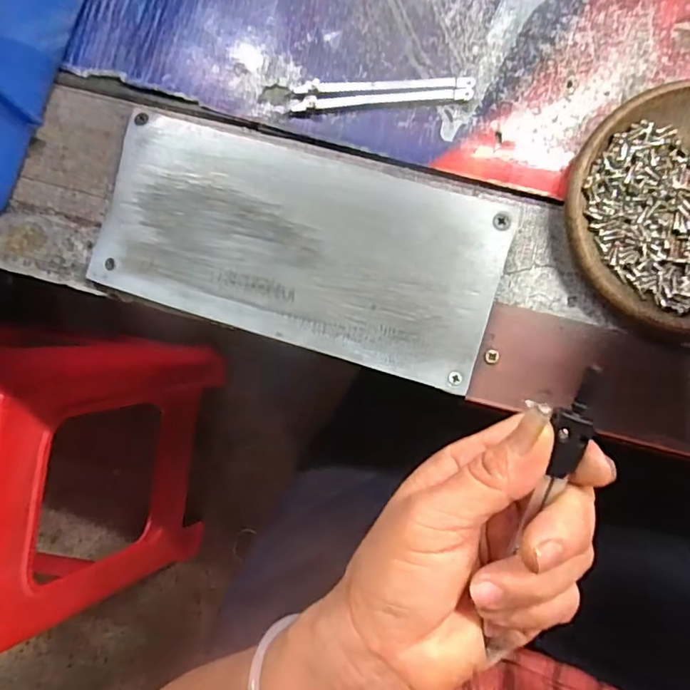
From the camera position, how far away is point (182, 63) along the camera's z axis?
28.1 centimetres

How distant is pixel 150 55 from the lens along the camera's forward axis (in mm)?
283

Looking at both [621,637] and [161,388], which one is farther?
[161,388]

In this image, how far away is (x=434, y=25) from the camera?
274 millimetres

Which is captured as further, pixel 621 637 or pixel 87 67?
pixel 621 637

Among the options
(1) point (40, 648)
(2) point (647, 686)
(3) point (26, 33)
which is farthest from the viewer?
(1) point (40, 648)

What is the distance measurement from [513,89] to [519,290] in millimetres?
102

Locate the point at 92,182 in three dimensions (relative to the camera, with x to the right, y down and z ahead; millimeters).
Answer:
(-134, -86, 281)

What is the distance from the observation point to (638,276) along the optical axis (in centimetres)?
24.9

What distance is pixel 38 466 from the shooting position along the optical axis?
0.499 metres

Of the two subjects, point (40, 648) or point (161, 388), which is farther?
point (40, 648)

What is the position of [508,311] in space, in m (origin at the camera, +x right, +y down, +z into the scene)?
(0.080, -0.016, 0.260)

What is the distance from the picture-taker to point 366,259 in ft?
0.851

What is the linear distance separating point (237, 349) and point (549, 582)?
72.2 cm

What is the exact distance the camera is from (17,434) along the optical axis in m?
0.472

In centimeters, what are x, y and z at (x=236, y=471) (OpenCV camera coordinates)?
(-18.1, 21.1, 88.2)

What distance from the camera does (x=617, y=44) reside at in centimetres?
26.6

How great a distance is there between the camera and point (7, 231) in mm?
279

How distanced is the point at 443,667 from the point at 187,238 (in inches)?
8.73

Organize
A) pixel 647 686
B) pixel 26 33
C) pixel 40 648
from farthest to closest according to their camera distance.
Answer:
1. pixel 40 648
2. pixel 647 686
3. pixel 26 33

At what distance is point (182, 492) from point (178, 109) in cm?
63.0

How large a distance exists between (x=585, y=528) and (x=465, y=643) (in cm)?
6.6

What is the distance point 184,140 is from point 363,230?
10.4cm
